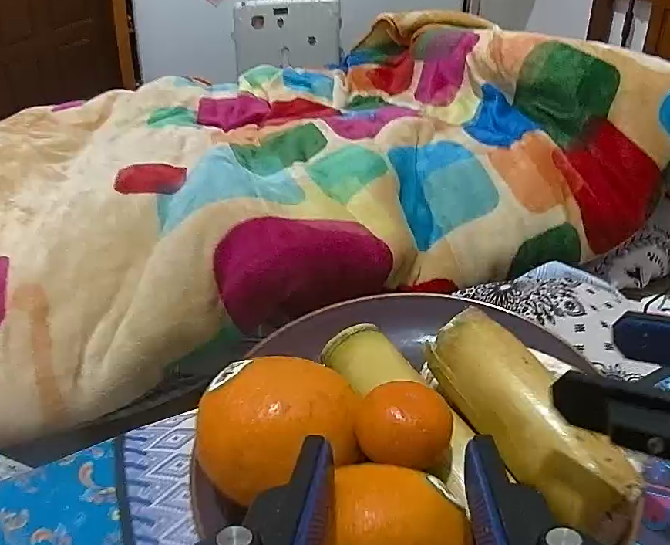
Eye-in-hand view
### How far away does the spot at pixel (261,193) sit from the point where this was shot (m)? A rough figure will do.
Around 0.44 meters.

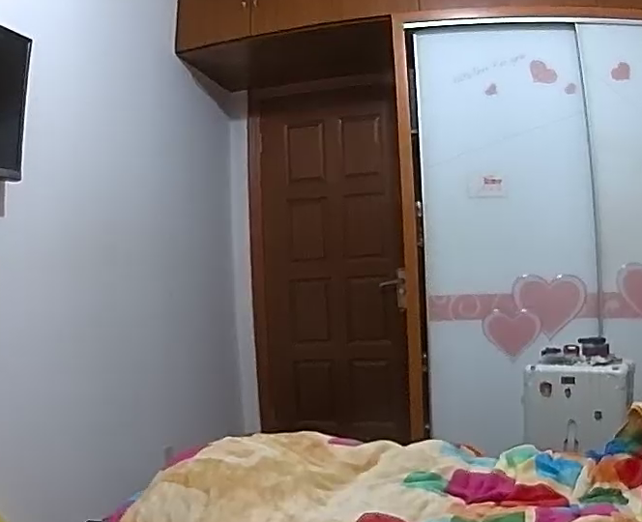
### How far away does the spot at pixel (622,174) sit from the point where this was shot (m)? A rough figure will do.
Around 2.11 meters.

